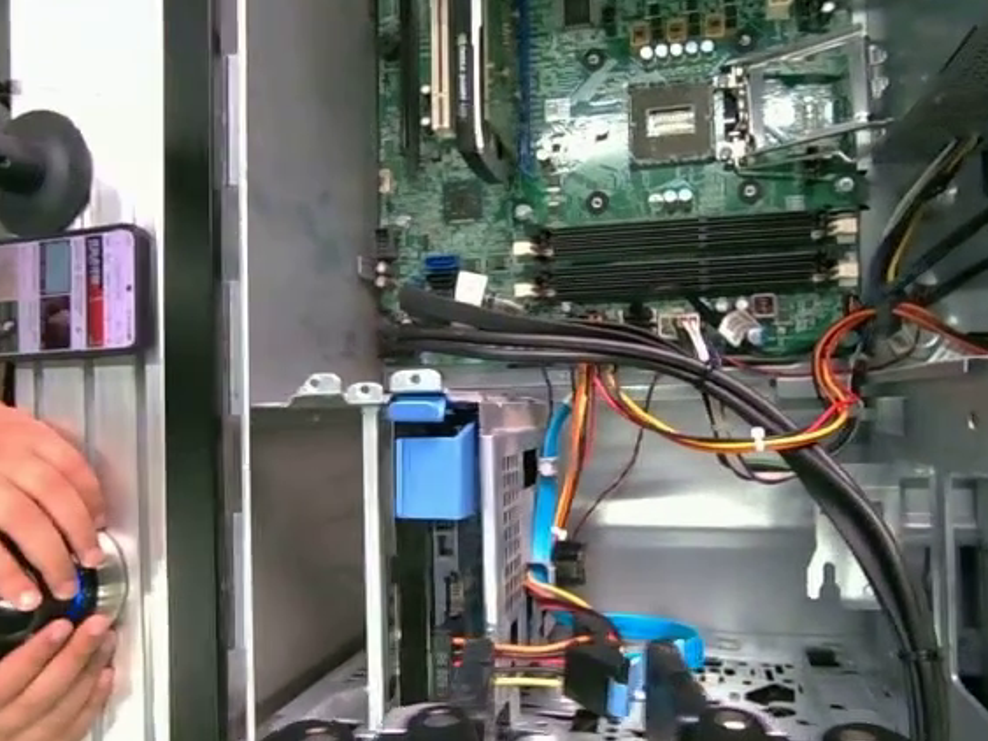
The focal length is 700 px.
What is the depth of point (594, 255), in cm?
34.8
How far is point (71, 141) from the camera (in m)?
0.440
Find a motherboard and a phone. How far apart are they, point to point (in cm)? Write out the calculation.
Motherboard: pixel (618, 141), depth ≈ 35.2 cm
Phone: pixel (67, 294), depth ≈ 43.0 cm
Difference in the image plane ≈ 34.1 cm
Depth difference = 43.0 - 35.2 = 7.8 cm
Straight-line distance = √(difference in the image plane² + depth difference²) = √(34.1² + 7.8²) = 35.0 cm
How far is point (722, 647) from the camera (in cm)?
35.3
